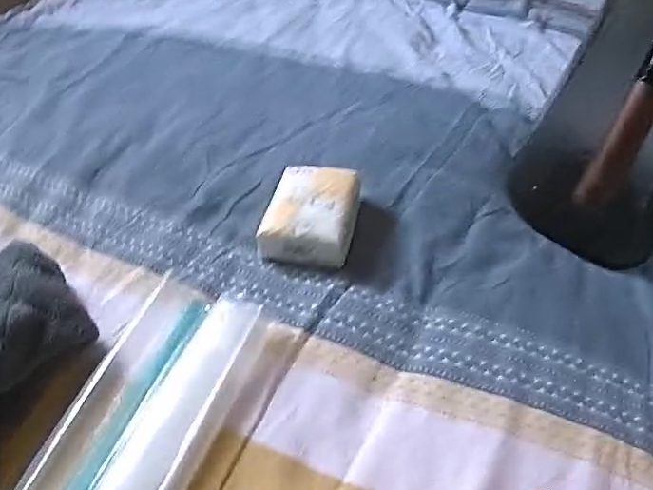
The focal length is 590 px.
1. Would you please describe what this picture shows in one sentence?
A small white and yellow packet rests on a patterned blue-grey, pink and yellow cloth, with a clear plastic item with a teal stripe and a dark grey bundle at the lower left and a dark object with a brown, stick-like part at the right.
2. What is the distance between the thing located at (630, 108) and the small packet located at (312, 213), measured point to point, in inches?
8.7
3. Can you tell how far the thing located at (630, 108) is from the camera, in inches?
11.4
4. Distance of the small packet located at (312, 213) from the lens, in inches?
15.3
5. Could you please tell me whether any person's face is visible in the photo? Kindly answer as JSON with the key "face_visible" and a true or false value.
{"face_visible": false}
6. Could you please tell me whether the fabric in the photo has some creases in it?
Yes, the fabric has some creases in it.
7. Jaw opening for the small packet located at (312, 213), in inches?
2.4
